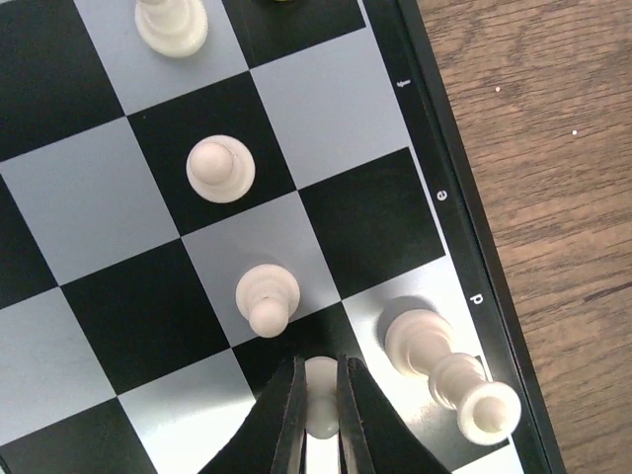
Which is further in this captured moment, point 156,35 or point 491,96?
point 491,96

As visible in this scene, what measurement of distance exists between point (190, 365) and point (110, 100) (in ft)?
0.23

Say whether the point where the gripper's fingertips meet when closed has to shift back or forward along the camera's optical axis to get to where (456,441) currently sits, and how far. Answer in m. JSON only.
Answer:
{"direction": "forward", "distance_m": 0.020}

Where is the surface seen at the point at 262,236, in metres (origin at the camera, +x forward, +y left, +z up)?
(0.100, 0.015, 0.001)

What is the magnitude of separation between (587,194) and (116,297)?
0.15m

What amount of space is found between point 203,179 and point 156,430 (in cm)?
7.1

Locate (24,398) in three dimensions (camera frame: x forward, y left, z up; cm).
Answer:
(9.7, 7.5, -4.0)

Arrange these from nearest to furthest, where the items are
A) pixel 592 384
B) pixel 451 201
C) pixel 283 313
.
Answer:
pixel 283 313, pixel 451 201, pixel 592 384

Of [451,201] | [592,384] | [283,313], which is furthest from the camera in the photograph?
[592,384]

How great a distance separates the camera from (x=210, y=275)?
0.10m

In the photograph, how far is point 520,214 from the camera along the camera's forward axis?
0.13 metres

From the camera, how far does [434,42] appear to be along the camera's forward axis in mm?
117

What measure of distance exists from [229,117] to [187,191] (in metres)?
0.02

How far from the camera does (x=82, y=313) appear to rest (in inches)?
3.78

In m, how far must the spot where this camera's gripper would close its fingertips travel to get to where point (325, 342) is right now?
0.01

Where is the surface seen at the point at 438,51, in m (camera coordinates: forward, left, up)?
(0.117, -0.036, 0.057)

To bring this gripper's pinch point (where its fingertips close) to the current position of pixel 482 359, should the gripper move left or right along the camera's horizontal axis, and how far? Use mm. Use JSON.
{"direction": "right", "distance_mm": 47}

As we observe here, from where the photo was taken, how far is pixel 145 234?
96 mm

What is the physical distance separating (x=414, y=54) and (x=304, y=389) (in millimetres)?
87

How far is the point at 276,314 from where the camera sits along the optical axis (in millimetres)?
79

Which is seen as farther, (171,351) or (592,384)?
(592,384)

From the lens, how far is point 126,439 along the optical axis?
0.332 ft

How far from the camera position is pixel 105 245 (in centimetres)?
9.5

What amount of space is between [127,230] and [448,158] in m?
0.09

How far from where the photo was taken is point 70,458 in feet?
0.33

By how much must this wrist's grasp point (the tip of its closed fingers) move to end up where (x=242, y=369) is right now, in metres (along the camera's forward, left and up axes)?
(0.008, 0.021, 0.000)

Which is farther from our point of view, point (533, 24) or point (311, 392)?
point (533, 24)
